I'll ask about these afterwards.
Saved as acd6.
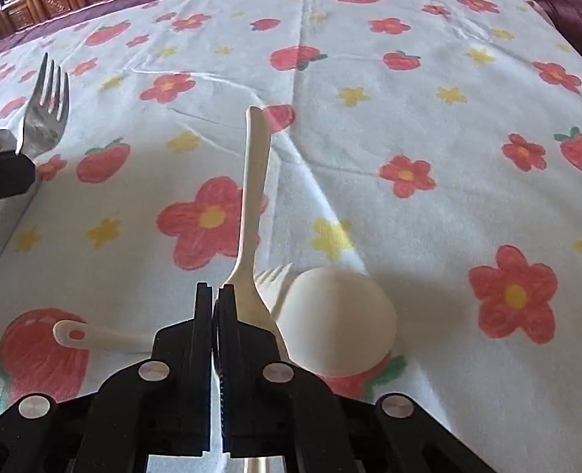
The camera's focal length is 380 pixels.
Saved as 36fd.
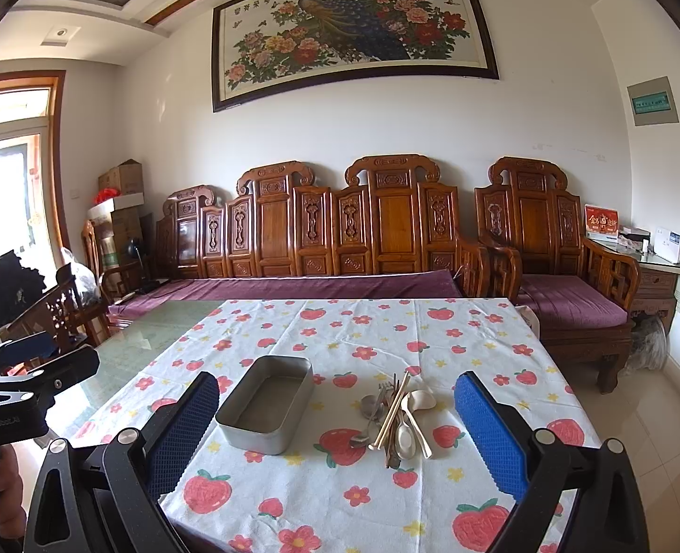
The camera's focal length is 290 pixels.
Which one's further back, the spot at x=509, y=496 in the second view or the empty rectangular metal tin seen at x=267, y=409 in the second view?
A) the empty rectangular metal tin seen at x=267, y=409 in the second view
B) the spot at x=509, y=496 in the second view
A
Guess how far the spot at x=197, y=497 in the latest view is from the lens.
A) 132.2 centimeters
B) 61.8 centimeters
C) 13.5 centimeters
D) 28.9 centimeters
D
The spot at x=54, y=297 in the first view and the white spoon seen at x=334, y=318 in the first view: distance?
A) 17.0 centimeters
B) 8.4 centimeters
A
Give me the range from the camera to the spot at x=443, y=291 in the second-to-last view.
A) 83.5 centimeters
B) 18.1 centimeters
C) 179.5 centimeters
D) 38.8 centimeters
B
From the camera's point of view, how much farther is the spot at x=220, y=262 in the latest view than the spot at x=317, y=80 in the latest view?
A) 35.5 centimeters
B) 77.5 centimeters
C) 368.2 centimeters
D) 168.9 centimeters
A
